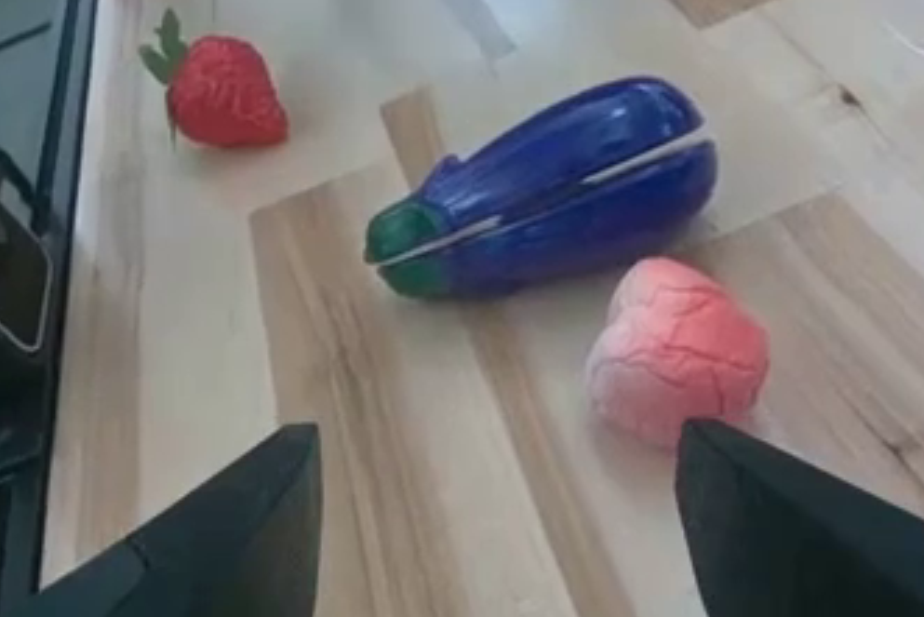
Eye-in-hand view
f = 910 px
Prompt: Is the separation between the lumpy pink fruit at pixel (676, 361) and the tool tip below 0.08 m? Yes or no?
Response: yes

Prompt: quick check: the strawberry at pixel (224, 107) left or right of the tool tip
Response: left

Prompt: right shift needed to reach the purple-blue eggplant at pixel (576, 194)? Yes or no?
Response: yes

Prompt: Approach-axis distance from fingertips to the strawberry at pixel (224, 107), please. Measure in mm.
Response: ~166 mm

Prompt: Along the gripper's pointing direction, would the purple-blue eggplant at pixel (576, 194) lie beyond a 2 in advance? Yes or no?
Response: yes

